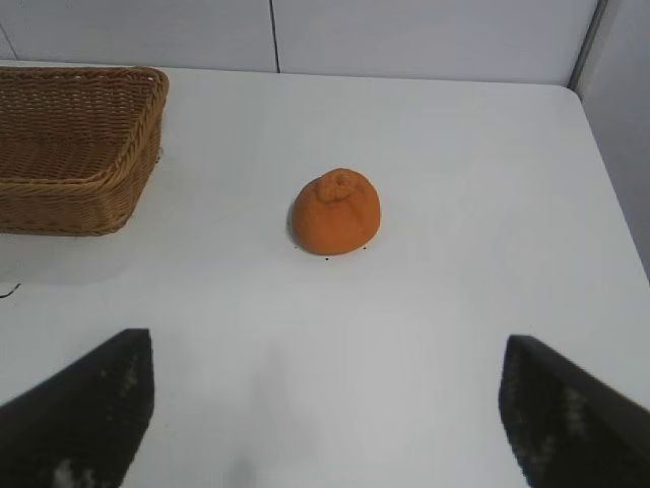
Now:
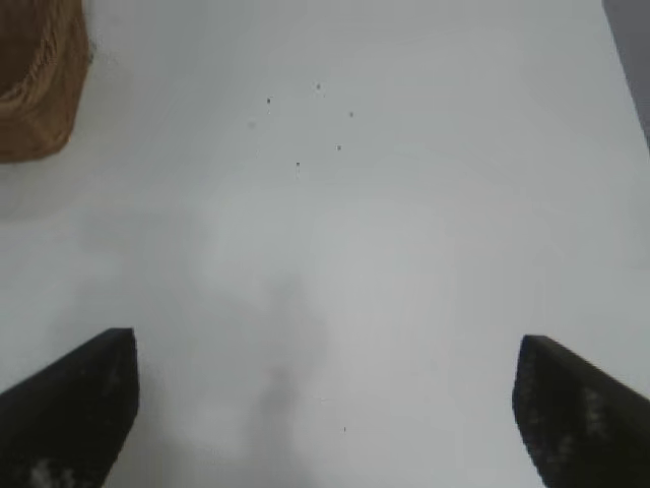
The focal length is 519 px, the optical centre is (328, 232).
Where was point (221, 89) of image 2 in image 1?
[265, 196]
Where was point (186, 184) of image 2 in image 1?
[224, 270]
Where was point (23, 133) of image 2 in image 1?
[94, 210]
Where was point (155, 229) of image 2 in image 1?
[191, 305]
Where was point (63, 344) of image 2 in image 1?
hidden
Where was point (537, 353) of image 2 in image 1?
on the gripper
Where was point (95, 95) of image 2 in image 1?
[157, 188]
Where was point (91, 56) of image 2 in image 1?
[158, 158]
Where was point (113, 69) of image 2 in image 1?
[175, 170]
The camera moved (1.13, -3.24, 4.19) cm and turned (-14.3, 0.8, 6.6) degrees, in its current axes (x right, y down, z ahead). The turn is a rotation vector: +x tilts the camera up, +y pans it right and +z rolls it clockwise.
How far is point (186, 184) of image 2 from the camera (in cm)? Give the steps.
In image 1: (224, 270)
Lens distortion: small
Without the rotation = (224, 270) rotated by (14.3, -0.8, -6.6) degrees = (213, 152)
Disparity in y = 152 − 184 = -32 px
Pixels from centre = 152 − 232 = -80 px
Depth = (focal length × move down − pixels from centre × move ahead) ÷ disparity = (519 × (-3.24) − (-80) × 4.19) ÷ (-32) = (-1681.56 − (-335.2)) ÷ (-32) = -1346.36 ÷ (-32) = 42.1 cm
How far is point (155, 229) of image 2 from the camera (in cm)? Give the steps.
In image 1: (191, 305)
Lens distortion: small
Without the rotation = (191, 305) rotated by (14.3, -0.8, -6.6) degrees = (186, 191)
Disparity in y = 191 − 229 = -38 px
Pixels from centre = 191 − 232 = -41 px
Depth = (focal length × move down − pixels from centre × move ahead) ÷ disparity = (519 × (-3.24) − (-41) × 4.19) ÷ (-38) = (-1681.56 − (-171.79)) ÷ (-38) = -1509.77 ÷ (-38) = 39.7 cm
